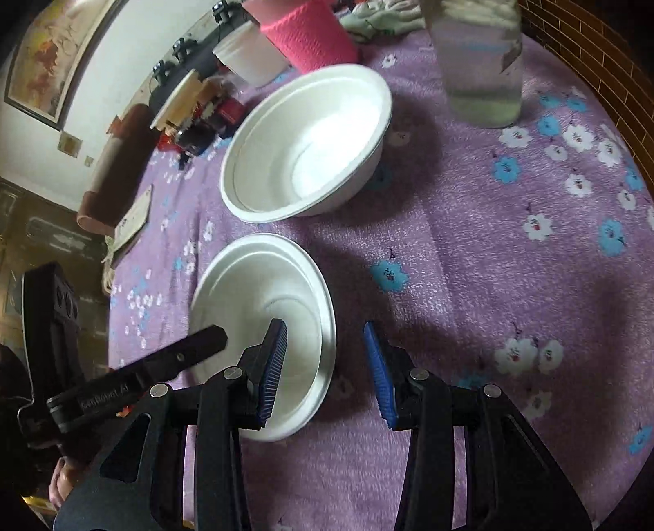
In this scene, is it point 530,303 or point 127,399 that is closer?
point 127,399

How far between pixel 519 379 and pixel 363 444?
0.106 metres

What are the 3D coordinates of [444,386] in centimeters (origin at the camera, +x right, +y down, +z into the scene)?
(4.0, 3.9, 7.0)

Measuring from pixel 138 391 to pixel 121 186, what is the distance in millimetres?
1611

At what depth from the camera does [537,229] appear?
0.113 meters

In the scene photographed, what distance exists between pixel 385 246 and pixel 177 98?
0.456 m

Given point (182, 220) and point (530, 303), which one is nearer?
point (530, 303)

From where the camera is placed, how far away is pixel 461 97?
14.7cm

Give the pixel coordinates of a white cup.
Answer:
(249,52)

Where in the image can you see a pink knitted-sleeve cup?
(310, 37)

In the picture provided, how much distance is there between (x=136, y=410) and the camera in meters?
0.054

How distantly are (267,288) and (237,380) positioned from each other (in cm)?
11.8

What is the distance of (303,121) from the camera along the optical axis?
216 millimetres

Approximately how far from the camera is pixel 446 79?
0.160 meters

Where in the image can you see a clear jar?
[479,69]

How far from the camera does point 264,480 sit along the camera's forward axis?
0.518 ft

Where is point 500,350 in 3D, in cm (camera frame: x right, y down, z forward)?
(10.0, 4.7, 11.2)

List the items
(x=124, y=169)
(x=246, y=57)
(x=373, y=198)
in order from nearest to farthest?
1. (x=373, y=198)
2. (x=246, y=57)
3. (x=124, y=169)

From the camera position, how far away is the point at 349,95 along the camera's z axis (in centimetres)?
17.1

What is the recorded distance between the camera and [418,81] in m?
0.179
